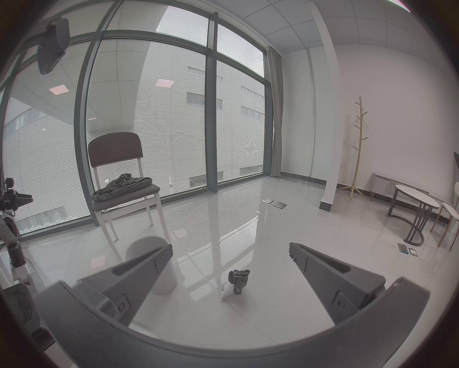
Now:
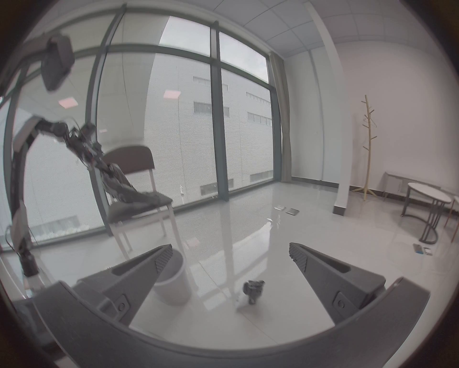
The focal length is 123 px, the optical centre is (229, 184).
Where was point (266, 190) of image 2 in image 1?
[255, 183]
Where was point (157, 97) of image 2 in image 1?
[149, 85]
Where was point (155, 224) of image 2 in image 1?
[142, 213]
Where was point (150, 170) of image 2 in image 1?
[139, 159]
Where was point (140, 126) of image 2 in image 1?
[130, 113]
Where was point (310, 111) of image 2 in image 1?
[303, 109]
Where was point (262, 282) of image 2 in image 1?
[247, 271]
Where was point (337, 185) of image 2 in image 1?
[325, 182]
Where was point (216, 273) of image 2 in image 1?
[203, 263]
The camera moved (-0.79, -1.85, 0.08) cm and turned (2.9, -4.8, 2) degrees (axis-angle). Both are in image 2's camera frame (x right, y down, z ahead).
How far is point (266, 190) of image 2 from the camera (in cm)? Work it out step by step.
Match in image 1: (255, 183)
Lens distortion: small
Corrected for the turn = (255, 183) rotated by (-2.9, 4.8, -2) degrees = (266, 188)
Disparity in y = 188 − 190 = -2 px, too small to triangulate
Estimated depth ≈ 213.6 cm
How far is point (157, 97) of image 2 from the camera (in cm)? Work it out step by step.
Match in image 1: (149, 85)
Lens distortion: too large to triangulate
Estimated depth ≈ 111.8 cm
